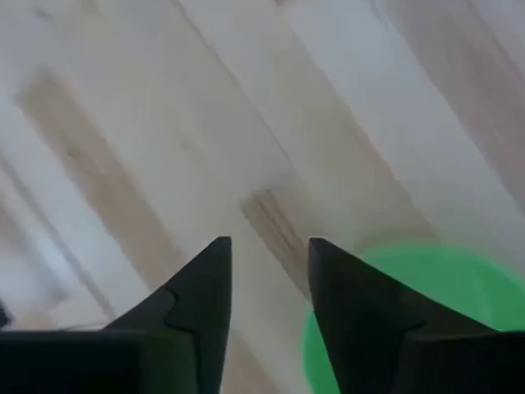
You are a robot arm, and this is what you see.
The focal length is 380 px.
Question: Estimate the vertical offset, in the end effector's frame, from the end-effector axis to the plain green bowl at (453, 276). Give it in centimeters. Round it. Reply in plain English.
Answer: The gripper's vertical error to the plain green bowl at (453, 276), expressed in its own frame, is 7 cm down.

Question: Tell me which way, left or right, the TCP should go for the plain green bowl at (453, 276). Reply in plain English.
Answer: From the hand's current position, the plain green bowl at (453, 276) is to the right.

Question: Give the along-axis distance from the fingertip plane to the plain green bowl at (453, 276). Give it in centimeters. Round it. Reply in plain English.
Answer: The approach depth from the fingertips to the plain green bowl at (453, 276) is about 9 cm.

